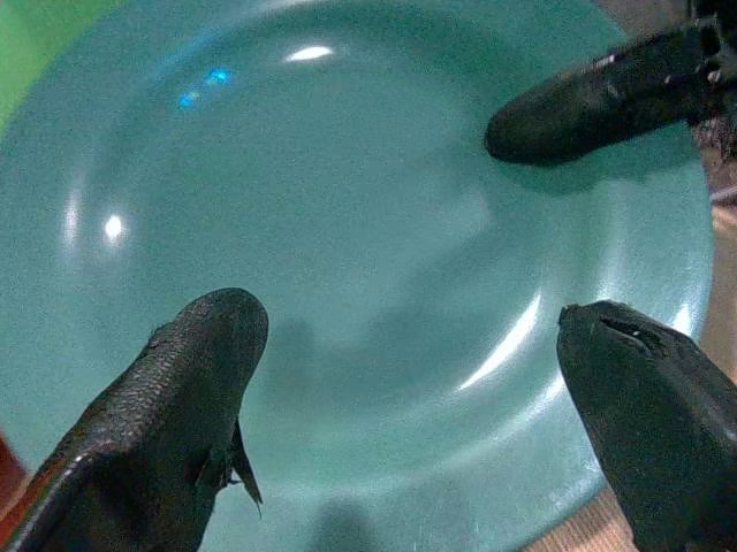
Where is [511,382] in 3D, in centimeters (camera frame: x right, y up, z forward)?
(3.9, -3.0, 13.1)

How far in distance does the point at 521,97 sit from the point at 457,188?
36 millimetres

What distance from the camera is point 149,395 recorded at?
63 millimetres

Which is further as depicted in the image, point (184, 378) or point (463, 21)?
point (463, 21)

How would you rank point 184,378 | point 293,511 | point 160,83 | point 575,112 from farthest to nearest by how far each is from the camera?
point 160,83
point 575,112
point 293,511
point 184,378

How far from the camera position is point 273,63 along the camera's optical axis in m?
0.184

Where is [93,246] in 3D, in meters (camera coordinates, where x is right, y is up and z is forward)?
(-0.098, 0.010, 0.164)

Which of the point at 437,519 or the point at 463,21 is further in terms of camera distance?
the point at 463,21

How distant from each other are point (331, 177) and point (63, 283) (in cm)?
9.8

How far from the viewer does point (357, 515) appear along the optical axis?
0.375 ft

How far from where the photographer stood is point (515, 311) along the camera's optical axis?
144 mm

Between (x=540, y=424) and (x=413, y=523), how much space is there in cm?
4.0

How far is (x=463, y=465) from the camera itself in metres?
0.119

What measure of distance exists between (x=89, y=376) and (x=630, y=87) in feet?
0.600

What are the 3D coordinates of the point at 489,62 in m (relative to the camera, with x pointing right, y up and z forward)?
(0.043, 0.078, 0.171)

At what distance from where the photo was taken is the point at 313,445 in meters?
0.132

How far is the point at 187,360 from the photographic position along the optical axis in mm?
70

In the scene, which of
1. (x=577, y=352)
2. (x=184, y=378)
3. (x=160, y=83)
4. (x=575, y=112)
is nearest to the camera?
(x=184, y=378)

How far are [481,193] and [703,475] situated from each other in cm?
11.6

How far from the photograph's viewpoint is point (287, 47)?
183 millimetres

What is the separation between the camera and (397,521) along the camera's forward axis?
111 mm

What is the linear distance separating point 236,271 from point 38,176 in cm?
7.9

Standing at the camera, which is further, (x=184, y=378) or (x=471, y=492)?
(x=471, y=492)
